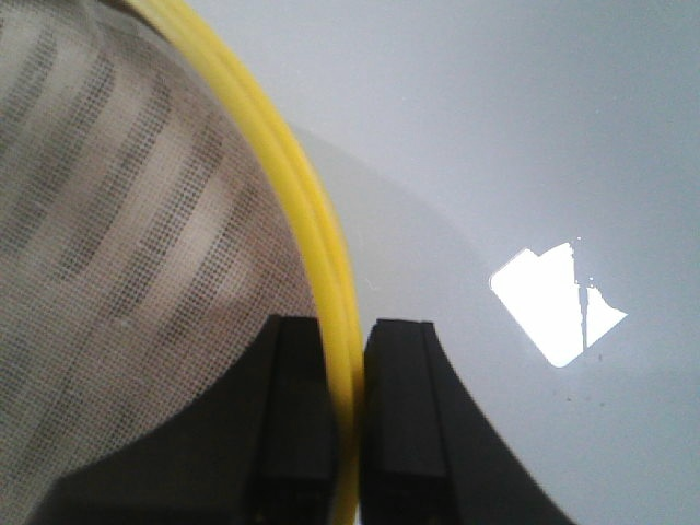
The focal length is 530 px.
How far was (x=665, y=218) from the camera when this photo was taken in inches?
9.54

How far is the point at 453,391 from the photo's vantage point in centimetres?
9.1

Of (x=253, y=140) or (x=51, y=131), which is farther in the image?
(x=51, y=131)

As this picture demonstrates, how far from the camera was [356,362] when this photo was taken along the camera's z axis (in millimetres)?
96

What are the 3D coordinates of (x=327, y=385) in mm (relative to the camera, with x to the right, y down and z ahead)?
(-4, 25, 92)

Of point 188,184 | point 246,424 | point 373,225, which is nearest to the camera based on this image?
point 246,424

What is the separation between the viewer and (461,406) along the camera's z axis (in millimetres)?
87

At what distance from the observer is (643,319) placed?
9.46 inches

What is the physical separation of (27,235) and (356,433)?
0.116 metres

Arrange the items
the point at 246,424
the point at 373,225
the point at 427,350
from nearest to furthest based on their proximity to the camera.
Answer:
the point at 246,424 < the point at 427,350 < the point at 373,225

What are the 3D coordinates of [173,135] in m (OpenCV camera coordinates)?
(-0.048, -0.028, 0.146)

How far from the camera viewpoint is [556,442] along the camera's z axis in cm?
23.7

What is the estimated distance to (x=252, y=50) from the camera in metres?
0.235

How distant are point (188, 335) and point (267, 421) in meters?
0.076

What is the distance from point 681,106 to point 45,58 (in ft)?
0.828

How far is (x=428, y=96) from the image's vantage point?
0.238 meters

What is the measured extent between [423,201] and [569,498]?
144 mm

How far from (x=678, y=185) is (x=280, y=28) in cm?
19.1

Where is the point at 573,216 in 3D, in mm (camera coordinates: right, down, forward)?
(99, -10, 240)

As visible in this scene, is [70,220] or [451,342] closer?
[70,220]

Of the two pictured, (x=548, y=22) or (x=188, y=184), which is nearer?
(x=188, y=184)

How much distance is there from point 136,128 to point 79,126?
0.018 metres

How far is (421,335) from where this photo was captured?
0.108m
